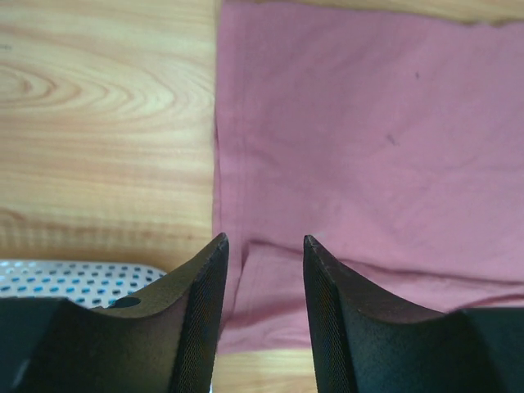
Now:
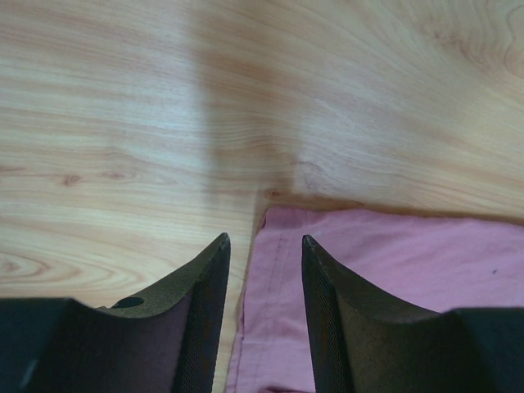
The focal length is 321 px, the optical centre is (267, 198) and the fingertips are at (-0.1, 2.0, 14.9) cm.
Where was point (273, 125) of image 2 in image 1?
out of view
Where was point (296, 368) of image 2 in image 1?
[272, 211]
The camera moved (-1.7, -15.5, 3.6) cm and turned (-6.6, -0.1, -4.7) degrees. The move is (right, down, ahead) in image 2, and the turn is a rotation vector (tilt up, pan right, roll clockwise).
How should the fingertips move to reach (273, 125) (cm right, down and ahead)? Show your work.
In image 1: out of view, so can't triangulate
Estimated depth ≈ 14.0 cm
Right of the camera = (x - centre x) · depth / focal length = (273 - 267) · 14.0 / 321 = 0.3 cm
Down from the camera = (y - centre y) · depth / focal length = (125 - 198) · 14.0 / 321 = -3.2 cm
Offset = (right, down, depth) - fingertips = (0.3, -3.2, 14.0) - (-0.1, 2.0, 14.9) = (0.4, -5.2, -0.9) cm
If I closed now, would that point be between the fingertips? no
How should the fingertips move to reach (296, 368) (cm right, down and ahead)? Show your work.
In image 1: (272, 211)
Lens distortion: small
Without the rotation = (272, 211) rotated by (6.6, 0.1, 4.7) degrees = (273, 174)
Shift in y = 174 - 368 = -194 px
Pixels from centre = 174 - 198 = -24 px
Depth = (focal length · move down - pixels from centre · move ahead) / shift = (321 · (-15.5) - (-24) · 3.6) / (-194) = (-4975.5 - (-86.4)) / (-194) = -4889.1 / (-194) = 25.2 cm
Right of the camera = (x - centre x) · depth / focal length = (296 - 267) · 25.2 / 321 = 2.3 cm
Down from the camera = (y - centre y) · depth / focal length = (368 - 198) · 25.2 / 321 = 13.3 cm
Offset = (right, down, depth) - fingertips = (2.3, 13.3, 25.2) - (-0.1, 2.0, 14.9) = (2.4, 11.3, 10.3) cm
If I closed now, would that point be between the fingertips? no
